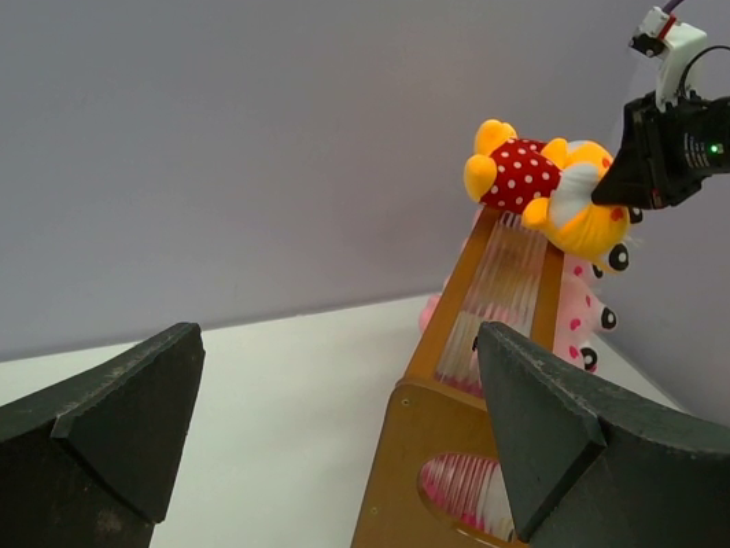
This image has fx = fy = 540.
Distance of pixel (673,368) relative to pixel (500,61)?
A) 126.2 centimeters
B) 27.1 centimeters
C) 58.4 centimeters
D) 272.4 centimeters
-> C)
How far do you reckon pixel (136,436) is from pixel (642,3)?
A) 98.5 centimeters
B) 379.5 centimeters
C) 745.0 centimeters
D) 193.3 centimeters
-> A)
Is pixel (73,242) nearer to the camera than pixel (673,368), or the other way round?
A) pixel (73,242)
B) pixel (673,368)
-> A)
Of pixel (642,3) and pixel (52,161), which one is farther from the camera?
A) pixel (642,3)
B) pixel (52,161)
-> A)
